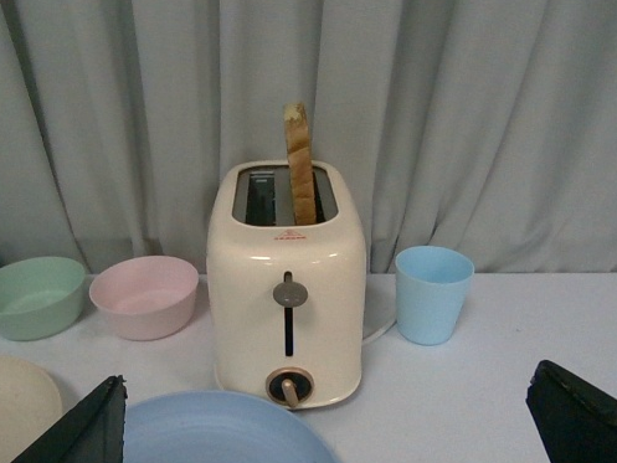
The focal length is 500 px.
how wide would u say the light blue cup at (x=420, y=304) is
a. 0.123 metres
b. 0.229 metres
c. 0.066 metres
c
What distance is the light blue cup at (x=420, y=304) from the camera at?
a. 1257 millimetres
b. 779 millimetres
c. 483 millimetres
c
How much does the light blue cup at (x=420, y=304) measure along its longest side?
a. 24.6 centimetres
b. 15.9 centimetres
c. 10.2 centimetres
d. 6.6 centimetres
c
